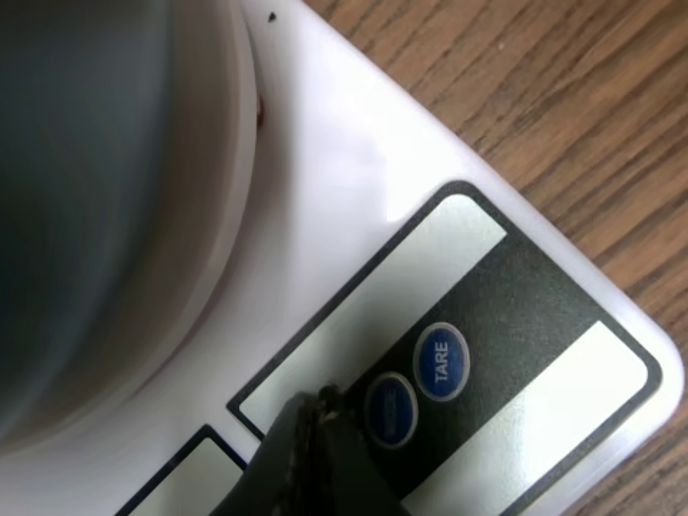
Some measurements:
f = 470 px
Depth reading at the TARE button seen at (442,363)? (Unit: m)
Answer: About 0.092 m
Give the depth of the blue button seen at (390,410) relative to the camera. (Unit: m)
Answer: About 0.094 m
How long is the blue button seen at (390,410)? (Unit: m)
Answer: About 0.015 m
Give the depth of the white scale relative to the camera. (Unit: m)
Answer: About 0.095 m
